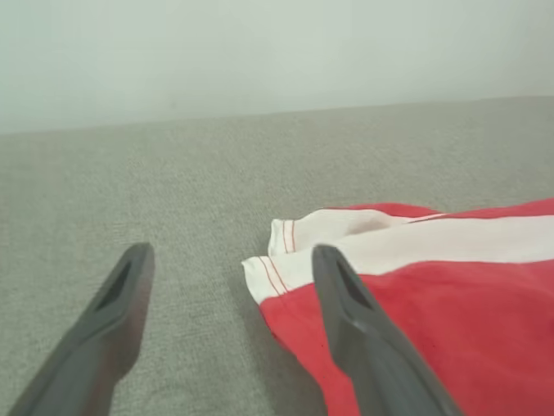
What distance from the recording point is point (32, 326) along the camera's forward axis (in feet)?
0.597

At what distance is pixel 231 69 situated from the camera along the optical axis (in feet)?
1.802

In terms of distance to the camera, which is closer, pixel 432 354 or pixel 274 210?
pixel 432 354

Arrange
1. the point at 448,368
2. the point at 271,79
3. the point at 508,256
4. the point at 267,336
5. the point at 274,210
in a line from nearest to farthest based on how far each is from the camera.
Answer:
the point at 448,368 < the point at 267,336 < the point at 508,256 < the point at 274,210 < the point at 271,79

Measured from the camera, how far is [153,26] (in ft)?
1.553

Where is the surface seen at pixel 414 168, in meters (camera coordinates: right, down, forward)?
(0.116, -0.033, 0.360)

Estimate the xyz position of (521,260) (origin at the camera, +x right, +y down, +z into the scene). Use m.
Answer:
(0.138, 0.030, 0.239)

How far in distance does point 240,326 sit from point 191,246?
0.206ft

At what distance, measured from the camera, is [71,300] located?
197 mm

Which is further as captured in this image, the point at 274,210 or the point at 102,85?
the point at 102,85

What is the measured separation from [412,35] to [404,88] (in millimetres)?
85

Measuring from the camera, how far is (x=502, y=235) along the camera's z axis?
24.9 centimetres

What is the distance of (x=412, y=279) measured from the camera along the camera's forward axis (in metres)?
0.208

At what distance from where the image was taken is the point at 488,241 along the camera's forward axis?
0.243 meters

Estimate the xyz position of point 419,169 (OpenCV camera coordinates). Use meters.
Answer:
(0.120, -0.031, 0.359)

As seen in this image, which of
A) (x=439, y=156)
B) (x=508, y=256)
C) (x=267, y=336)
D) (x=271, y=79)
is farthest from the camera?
(x=271, y=79)

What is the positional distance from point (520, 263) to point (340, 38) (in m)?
0.445

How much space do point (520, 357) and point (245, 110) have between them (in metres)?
0.486

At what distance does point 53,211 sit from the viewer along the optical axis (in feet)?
0.803

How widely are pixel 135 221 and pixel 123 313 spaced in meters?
0.183

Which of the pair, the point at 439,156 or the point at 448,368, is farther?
the point at 439,156

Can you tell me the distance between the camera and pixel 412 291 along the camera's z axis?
0.659 feet

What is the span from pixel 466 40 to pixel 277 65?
323 mm
